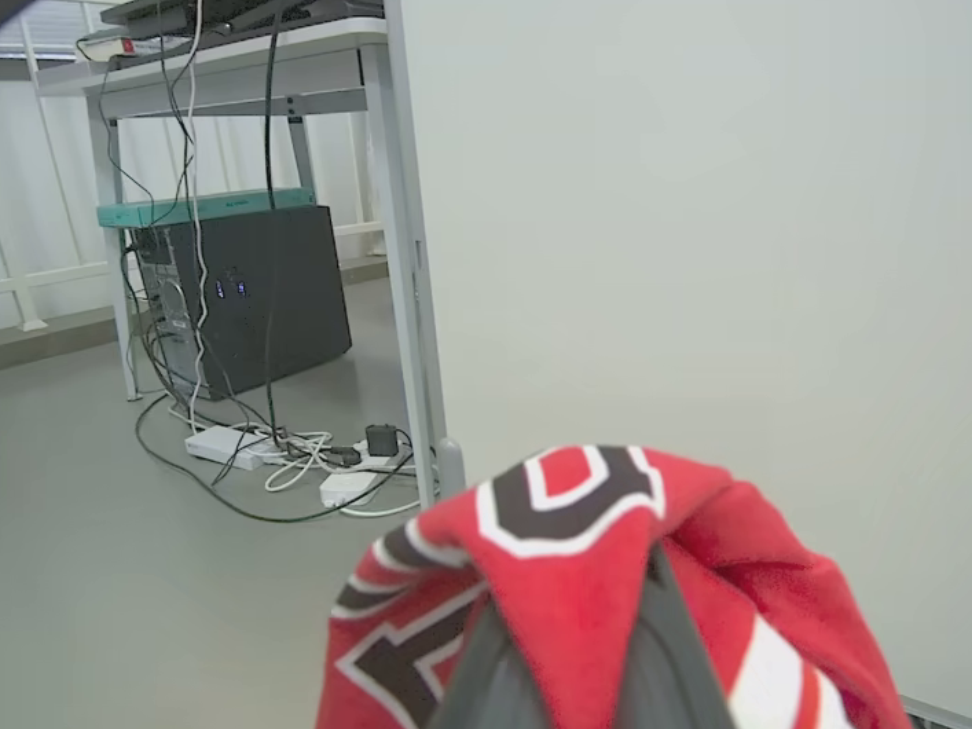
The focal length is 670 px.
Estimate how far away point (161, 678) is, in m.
0.87
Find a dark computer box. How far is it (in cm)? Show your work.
Position in the image: (274, 289)
Endpoints: (153, 316), (340, 274)
Apparent size = sqrt((340 - 153)^2 + (316 - 274)^2) = 192 px
Actual size: about 58.3 cm
Distance from the camera = focal length * actual size / apparent size = 670 * 58.3 / 192 = 203.4 cm
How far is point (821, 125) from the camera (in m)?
0.55
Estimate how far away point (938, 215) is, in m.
0.53
